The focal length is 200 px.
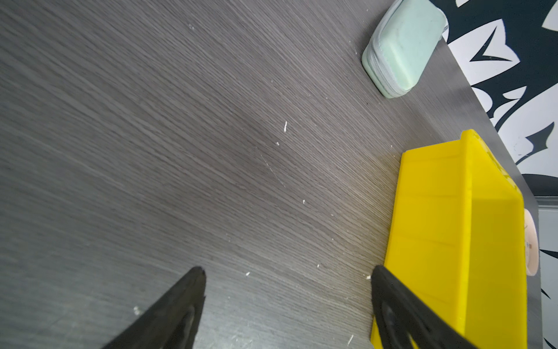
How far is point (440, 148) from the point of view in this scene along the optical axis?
0.222 meters

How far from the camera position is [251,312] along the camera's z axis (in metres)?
0.147

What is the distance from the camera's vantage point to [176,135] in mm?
135

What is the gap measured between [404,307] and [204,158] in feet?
0.444

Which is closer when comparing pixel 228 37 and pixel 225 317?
pixel 225 317

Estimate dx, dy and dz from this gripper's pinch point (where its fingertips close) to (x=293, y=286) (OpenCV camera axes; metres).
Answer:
(0.011, 0.042, 0.072)

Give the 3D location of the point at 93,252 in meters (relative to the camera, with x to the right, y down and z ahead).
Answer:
(-0.104, 0.043, 0.108)

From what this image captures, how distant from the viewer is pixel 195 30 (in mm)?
150

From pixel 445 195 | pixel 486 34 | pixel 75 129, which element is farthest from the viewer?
pixel 486 34

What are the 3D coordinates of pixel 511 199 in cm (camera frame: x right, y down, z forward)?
(31.0, 3.8, 26.2)

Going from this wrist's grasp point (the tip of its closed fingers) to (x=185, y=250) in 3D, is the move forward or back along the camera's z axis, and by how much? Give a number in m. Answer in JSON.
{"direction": "forward", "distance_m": 0.036}

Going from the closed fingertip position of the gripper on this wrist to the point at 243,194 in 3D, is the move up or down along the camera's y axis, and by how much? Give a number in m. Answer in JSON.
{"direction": "up", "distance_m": 0.033}

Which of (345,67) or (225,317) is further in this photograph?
(345,67)

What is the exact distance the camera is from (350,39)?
24.2cm

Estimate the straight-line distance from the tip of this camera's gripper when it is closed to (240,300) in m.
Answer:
0.069

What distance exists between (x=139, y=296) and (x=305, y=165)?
0.489 ft

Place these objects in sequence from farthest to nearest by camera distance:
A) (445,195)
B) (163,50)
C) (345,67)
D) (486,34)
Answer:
(486,34), (345,67), (445,195), (163,50)

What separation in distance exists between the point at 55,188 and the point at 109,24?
0.322 feet

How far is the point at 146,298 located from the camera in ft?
0.384

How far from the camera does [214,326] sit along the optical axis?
0.133 meters

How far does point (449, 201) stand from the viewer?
0.625 ft

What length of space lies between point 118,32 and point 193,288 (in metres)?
0.153

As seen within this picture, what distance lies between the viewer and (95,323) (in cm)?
10.5

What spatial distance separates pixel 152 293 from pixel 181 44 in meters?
0.158

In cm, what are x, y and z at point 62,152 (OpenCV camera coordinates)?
(-12.0, -0.9, 10.7)

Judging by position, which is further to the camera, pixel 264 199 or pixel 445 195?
pixel 445 195

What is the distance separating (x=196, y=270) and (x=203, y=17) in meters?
0.169
